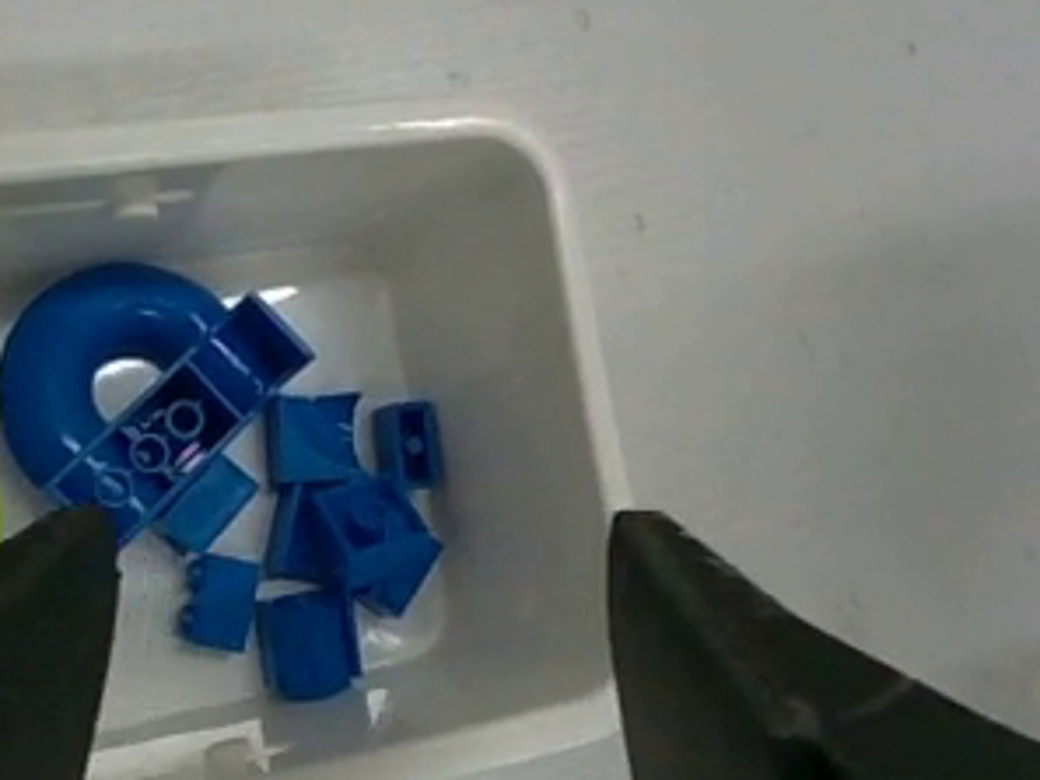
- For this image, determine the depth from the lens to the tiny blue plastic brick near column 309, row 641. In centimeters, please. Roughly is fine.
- About 24 cm.
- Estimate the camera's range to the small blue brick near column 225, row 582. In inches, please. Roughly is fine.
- Around 9 in.
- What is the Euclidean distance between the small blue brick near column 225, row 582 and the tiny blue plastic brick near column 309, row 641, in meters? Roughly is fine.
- Straight line: 0.02 m.
